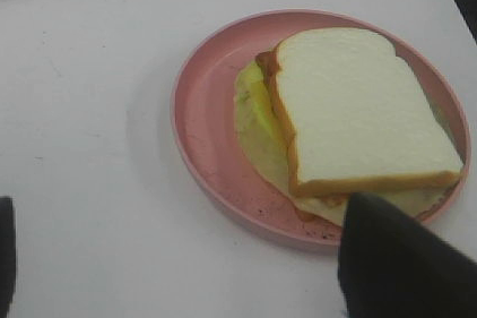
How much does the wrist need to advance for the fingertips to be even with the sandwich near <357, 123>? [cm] 23.9
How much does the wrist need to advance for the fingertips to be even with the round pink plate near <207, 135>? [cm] 28.3
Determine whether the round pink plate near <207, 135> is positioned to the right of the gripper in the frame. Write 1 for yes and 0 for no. 1
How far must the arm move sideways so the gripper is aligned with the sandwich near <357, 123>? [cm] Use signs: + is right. 12.4
